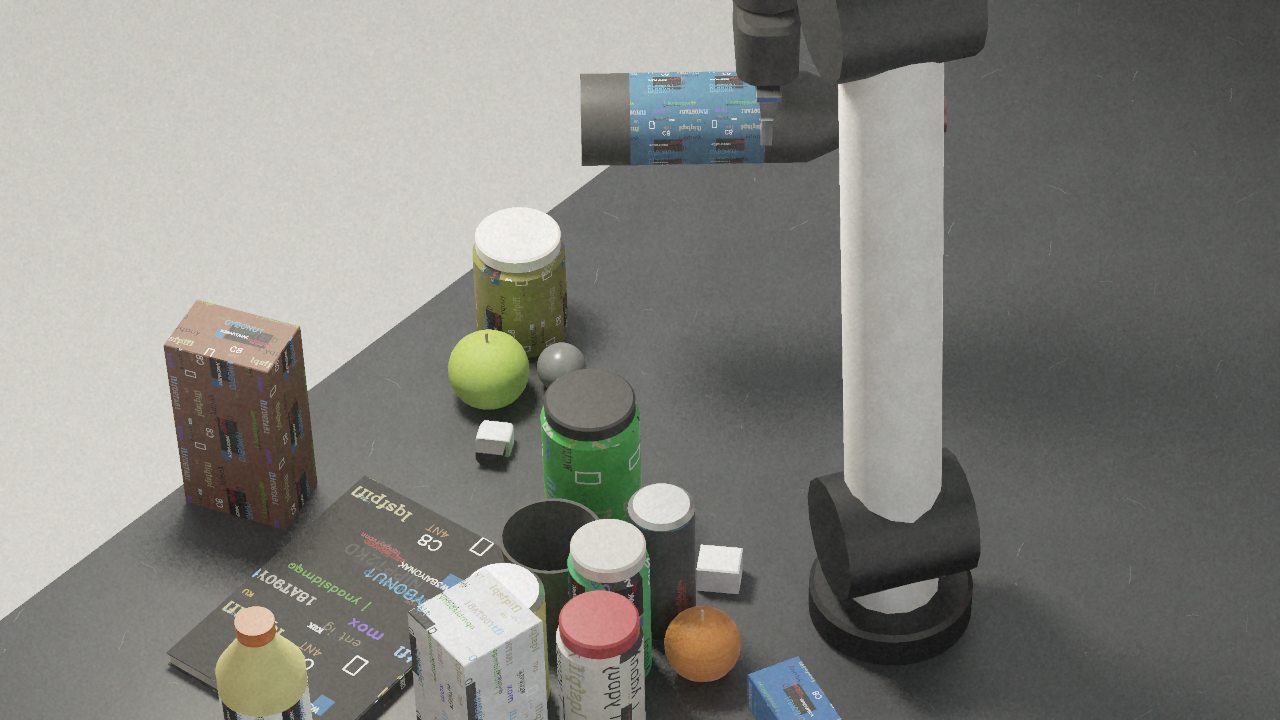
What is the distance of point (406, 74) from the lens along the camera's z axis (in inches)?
175.79

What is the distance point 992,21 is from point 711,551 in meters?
0.795

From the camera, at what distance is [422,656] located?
2648 mm

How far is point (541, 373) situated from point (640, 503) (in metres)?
0.303

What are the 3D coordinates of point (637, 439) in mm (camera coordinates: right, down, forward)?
(-2, 65, 2904)

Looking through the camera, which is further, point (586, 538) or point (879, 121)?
point (586, 538)

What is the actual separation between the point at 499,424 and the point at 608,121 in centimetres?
29.7

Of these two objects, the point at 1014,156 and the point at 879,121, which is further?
the point at 1014,156

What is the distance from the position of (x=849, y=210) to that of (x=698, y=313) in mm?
557

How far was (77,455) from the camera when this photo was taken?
3.968 metres

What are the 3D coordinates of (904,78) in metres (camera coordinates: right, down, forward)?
(0.188, -0.200, 2.532)

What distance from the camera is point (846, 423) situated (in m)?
2.754

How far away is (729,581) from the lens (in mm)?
2899

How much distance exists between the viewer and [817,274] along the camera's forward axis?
3.199 m

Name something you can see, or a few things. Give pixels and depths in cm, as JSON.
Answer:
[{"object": "block", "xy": [719, 569], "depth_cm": 289.3}, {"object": "jar", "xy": [600, 658], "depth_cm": 270.0}]

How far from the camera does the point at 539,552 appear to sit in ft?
9.519

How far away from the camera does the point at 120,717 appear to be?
282.2 centimetres

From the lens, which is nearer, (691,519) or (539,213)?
(691,519)
